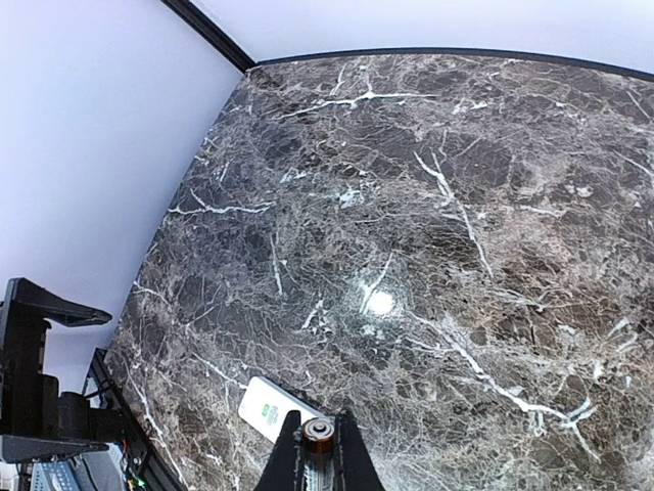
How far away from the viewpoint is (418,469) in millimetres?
265

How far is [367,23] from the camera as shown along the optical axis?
1.513 feet

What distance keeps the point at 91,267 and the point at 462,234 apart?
2.140 ft

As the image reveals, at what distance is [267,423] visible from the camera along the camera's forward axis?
13.61 inches

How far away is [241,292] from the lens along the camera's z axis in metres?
0.456

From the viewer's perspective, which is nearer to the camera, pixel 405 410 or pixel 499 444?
pixel 499 444

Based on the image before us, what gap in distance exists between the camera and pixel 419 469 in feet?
0.866

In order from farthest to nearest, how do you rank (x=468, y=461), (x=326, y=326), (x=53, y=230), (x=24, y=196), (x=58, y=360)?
(x=58, y=360) > (x=53, y=230) > (x=24, y=196) > (x=326, y=326) > (x=468, y=461)

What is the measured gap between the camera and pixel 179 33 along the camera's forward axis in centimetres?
60.4

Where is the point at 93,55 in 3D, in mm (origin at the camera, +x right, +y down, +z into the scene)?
(-417, -355, 493)

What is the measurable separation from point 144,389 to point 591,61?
0.818m

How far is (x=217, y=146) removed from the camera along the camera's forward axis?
2.058 feet

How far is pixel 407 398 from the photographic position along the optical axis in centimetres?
29.7

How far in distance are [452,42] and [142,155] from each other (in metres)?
0.593

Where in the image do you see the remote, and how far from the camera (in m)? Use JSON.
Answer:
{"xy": [268, 407], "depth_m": 0.352}

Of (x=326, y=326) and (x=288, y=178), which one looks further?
(x=288, y=178)

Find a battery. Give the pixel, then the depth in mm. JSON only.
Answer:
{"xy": [319, 438], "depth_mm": 83}

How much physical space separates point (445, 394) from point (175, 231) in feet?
1.697

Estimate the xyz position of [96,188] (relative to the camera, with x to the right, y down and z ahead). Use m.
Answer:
(-0.422, -0.110, 0.573)
